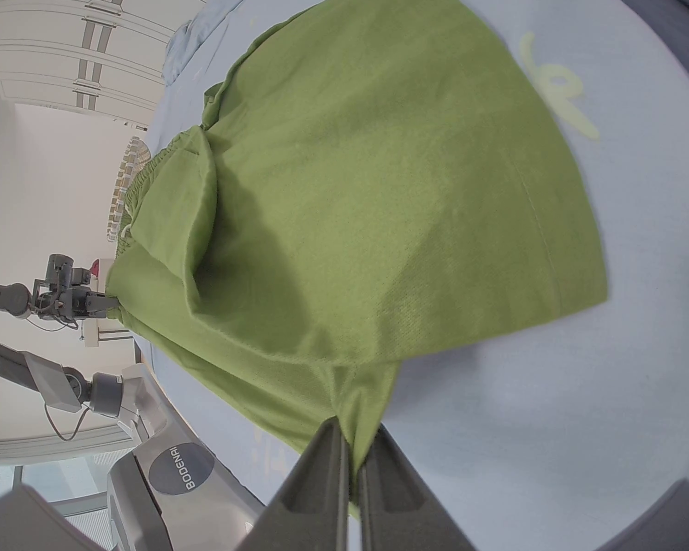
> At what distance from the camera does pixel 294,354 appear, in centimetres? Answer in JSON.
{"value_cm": 9.4}
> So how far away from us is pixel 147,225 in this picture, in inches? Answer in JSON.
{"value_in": 8.4}
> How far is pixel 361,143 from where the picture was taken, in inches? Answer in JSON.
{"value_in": 3.8}
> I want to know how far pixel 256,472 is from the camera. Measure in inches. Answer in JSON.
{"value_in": 5.2}
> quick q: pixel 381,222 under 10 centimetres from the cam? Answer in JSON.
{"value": true}
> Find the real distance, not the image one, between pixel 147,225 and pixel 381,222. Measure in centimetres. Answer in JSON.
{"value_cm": 26.1}
